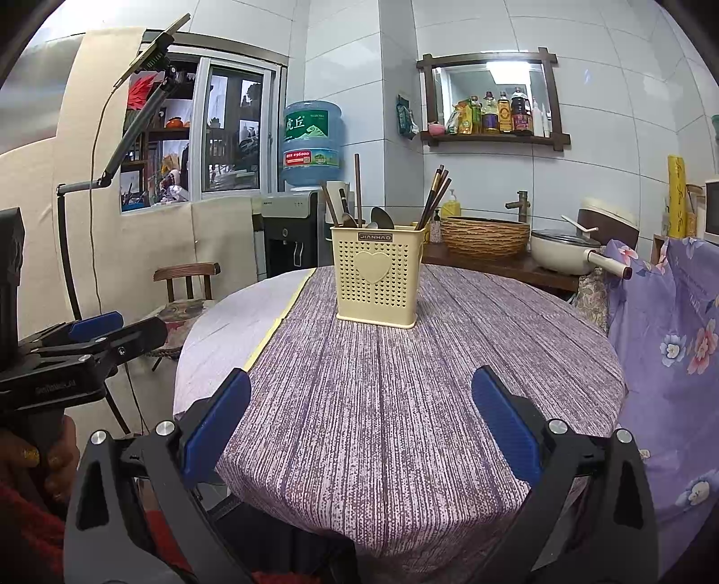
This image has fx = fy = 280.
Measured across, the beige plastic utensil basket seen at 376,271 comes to 13 cm.
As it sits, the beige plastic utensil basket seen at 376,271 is 14 cm tall.
